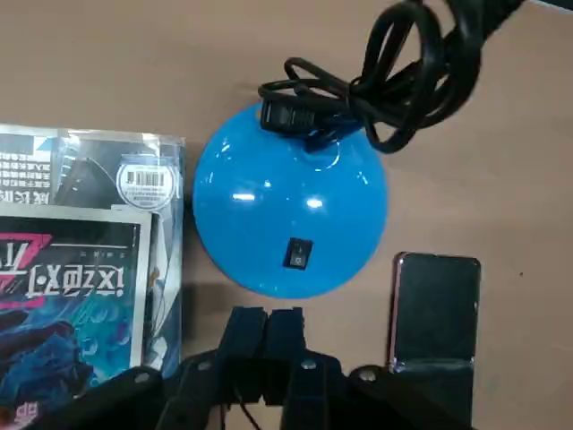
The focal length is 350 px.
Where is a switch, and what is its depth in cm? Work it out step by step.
Pixel: (299, 248)
Endpoints: (295, 268), (301, 239)
Span in pixels = √((301 − 295)² + (268 − 239)²) = 30 px
Actual span ≈ 1.8 cm
Depth = focal length × actual span ÷ span in pixels = 350 × 1.8 ÷ 30 = 21.0 cm
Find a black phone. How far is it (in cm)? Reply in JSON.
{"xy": [432, 335], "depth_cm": 26.8}
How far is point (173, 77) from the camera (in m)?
0.229
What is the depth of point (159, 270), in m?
0.218
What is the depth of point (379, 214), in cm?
25.3
